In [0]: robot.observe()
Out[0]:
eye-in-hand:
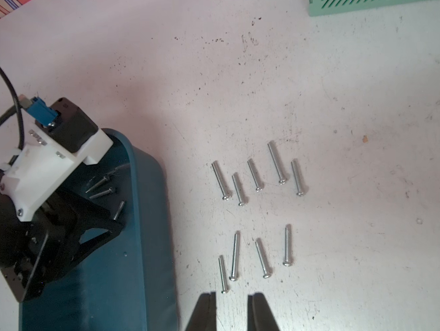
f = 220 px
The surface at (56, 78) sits 41.9cm from the camera.
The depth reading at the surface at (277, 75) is 25.2cm.
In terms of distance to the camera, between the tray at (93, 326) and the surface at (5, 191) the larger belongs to the tray at (93, 326).
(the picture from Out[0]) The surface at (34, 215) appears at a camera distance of 20.0cm.
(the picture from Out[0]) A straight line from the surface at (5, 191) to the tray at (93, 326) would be 18.0cm long.
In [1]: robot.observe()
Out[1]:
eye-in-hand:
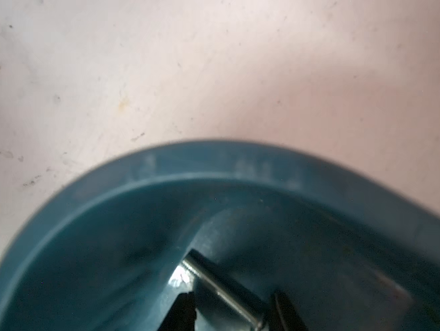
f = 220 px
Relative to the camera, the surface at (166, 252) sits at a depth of 10.0cm.
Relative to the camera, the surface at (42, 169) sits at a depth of 12.4cm.
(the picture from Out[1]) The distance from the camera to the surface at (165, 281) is 10.5cm.
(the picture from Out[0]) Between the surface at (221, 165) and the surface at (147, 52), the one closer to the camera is the surface at (221, 165).
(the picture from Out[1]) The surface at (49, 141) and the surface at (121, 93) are 4.6cm apart.
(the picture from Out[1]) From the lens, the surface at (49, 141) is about 12.3cm away.
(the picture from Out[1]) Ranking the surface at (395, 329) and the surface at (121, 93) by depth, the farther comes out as the surface at (121, 93).
